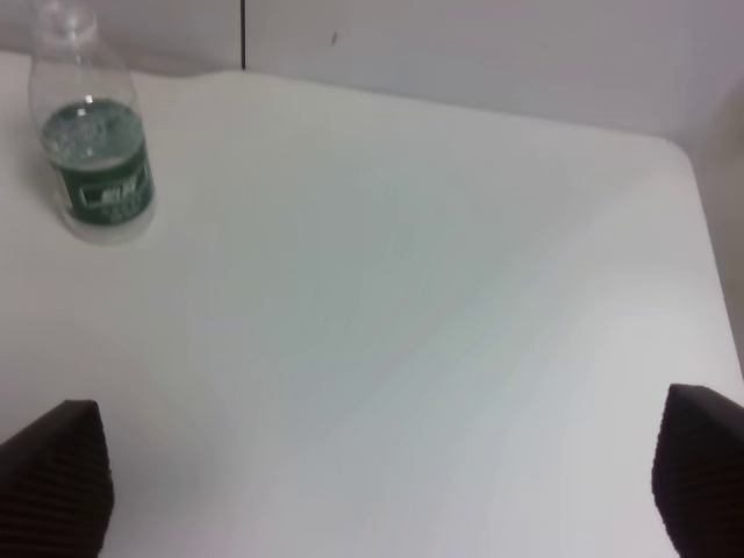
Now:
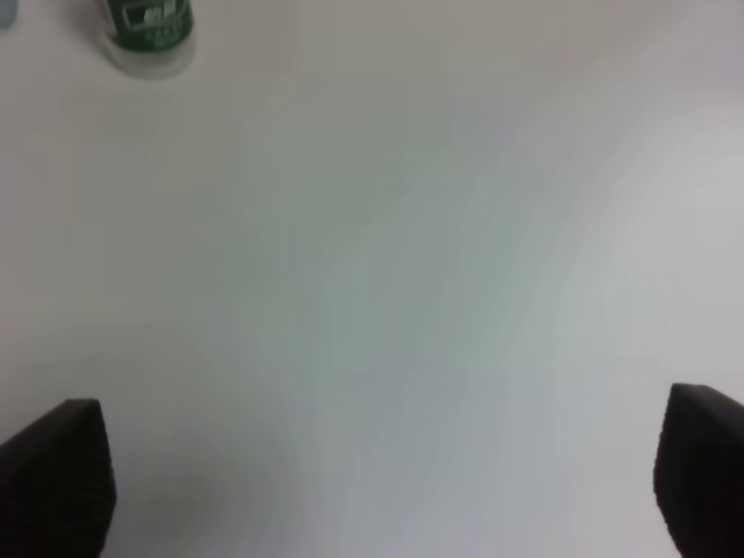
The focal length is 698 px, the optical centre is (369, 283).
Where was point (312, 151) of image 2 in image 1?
[266, 331]
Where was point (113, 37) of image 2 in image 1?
[70, 212]
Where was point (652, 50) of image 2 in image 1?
[603, 229]
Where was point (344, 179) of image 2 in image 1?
[297, 364]
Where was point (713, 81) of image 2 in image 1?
[660, 265]
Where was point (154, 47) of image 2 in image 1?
[110, 220]
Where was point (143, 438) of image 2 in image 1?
out of view
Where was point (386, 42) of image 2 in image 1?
[347, 210]
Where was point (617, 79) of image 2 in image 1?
[569, 260]
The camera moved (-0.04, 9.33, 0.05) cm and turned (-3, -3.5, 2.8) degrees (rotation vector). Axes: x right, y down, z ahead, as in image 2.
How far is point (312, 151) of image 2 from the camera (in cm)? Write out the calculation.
Same point in image 1: (266, 331)
Lens distortion: small
Without the rotation = (266, 331) rotated by (3, 3.5, -2.8) degrees = (311, 298)
Disparity in y = 298 - 151 = 147 px
Pixels from centre = 298 - 283 = 15 px
Depth = (focal length × move down - pixels from centre × move ahead) / disparity = (698 × 9.33 - 15 × 0.05) / 147 = (6512.34 - 0.75) / 147 = 6511.59 / 147 = 44.3 cm
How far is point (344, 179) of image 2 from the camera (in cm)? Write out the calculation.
Same point in image 1: (297, 364)
Lens distortion: small
Without the rotation = (297, 364) rotated by (3, 3.5, -2.8) degrees = (343, 329)
Disparity in y = 329 - 179 = 150 px
Pixels from centre = 329 - 283 = 46 px
Depth = (focal length × move down - pixels from centre × move ahead) / disparity = (698 × 9.33 - 46 × 0.05) / 150 = (6512.34 - 2.3) / 150 = 6510.04 / 150 = 43.4 cm
